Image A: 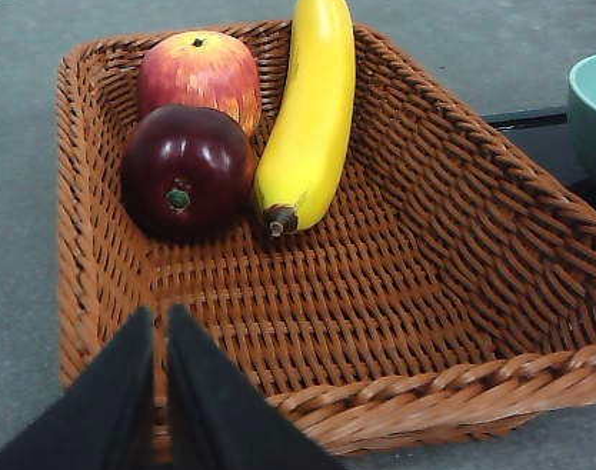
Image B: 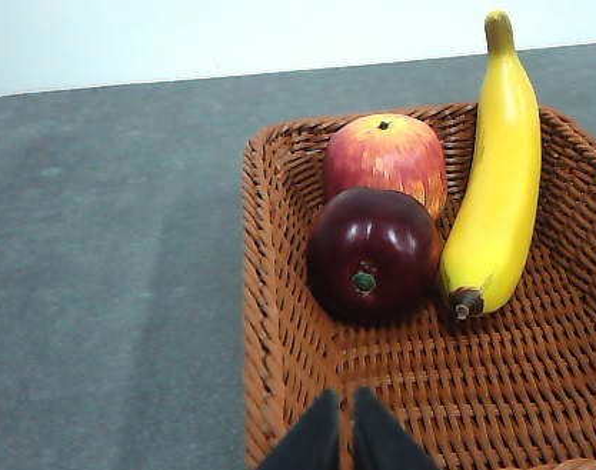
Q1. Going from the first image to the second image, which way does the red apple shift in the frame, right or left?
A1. Right

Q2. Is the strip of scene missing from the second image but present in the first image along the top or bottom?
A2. Bottom

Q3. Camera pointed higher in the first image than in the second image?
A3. No

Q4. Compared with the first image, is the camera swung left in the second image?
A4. Yes

